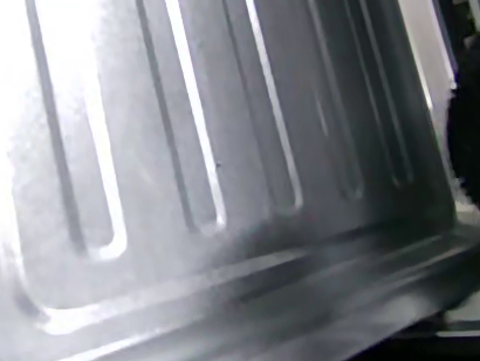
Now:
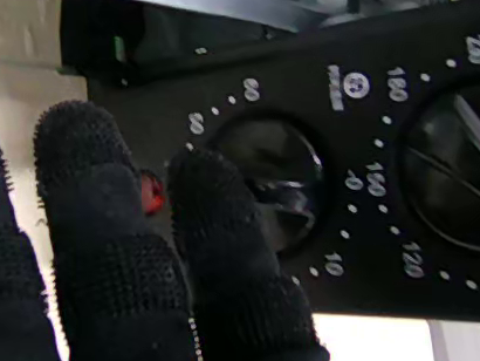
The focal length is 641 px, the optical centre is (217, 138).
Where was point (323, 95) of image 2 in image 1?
out of view
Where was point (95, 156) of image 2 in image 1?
moved
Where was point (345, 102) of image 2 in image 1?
out of view
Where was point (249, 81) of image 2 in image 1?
out of view
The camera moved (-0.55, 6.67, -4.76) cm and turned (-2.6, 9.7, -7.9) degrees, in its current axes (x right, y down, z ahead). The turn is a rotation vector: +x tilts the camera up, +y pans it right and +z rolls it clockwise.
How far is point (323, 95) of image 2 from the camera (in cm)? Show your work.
In image 1: out of view, so can't triangulate
Depth by eye ~ 15.9 cm
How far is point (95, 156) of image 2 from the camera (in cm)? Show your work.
In image 1: it moved, so can't triangulate
Depth by eye ~ 9.9 cm
